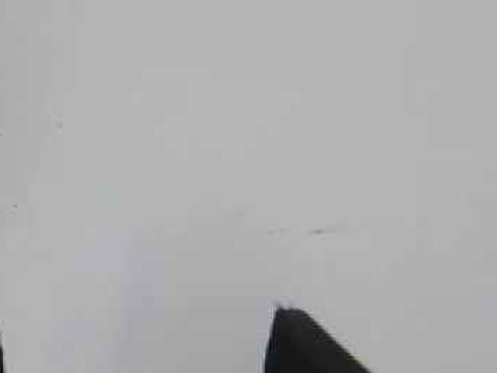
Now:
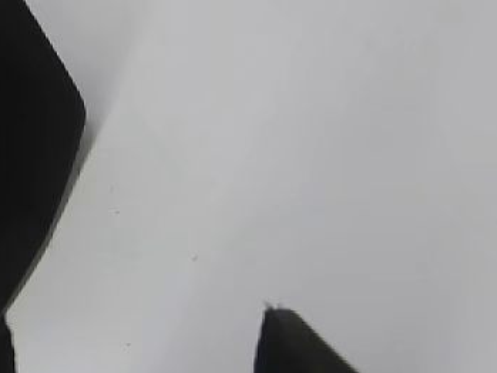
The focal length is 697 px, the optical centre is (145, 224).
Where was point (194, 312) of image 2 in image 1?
[71, 161]
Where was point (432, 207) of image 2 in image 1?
[255, 35]
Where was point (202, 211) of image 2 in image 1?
[54, 82]
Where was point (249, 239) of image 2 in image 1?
[105, 94]
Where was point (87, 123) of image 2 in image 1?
out of view
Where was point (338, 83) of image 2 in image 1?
out of view
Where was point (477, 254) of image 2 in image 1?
[305, 58]
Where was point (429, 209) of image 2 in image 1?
[253, 38]
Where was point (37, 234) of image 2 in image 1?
out of view
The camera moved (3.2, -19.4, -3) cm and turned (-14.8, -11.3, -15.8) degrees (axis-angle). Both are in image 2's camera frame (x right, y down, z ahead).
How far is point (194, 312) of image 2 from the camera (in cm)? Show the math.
In image 1: (71, 161)
Lens distortion: small
Corrected for the turn = (71, 161) rotated by (14.8, 11.3, 15.8) degrees = (255, -27)
Parallax in y = -27 - 312 = -339 px
Pixels from centre = -27 - 224 = -251 px
Depth = (focal length * move down - pixels from centre * move ahead) / parallax = (697 * (-19.4) - (-251) * (-3)) / (-339) = (-13521.8 - 753) / (-339) = -14274.8 / (-339) = 42.1 cm
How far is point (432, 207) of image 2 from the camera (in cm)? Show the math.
In image 1: (255, 35)
Lens distortion: small
Corrected for the turn = (255, 35) rotated by (14.8, 11.3, 15.8) degrees = (507, -129)
Parallax in y = -129 - 207 = -336 px
Pixels from centre = -129 - 224 = -353 px
Depth = (focal length * move down - pixels from centre * move ahead) / parallax = (697 * (-19.4) - (-353) * (-3)) / (-336) = (-13521.8 - 1059) / (-336) = -14580.8 / (-336) = 43.4 cm
